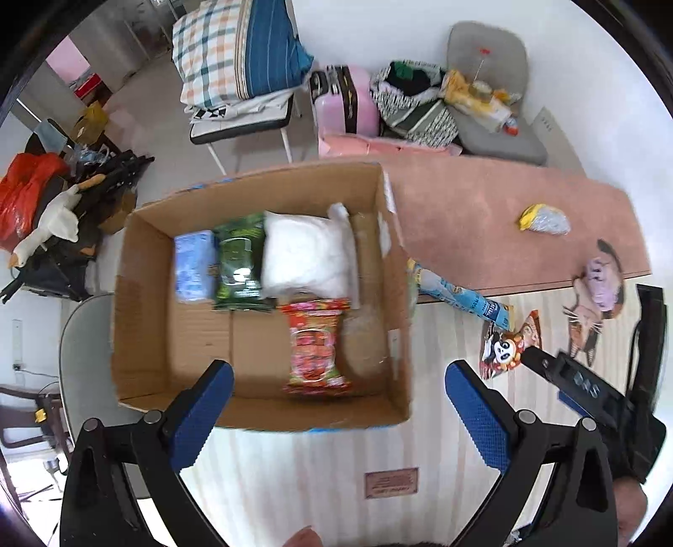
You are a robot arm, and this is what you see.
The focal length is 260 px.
camera depth of the red packet near column 314, row 349 = 0.27 meters
closer: the surface at column 402, row 109 or the cardboard box near column 139, row 303 = the cardboard box near column 139, row 303
the surface at column 425, row 220 camera range = 0.35 meters
dist the cardboard box near column 139, row 303 to the red packet near column 314, row 349 = 0.25 meters
Euclidean distance the surface at column 419, row 165 to the surface at column 199, row 350 = 0.43 meters
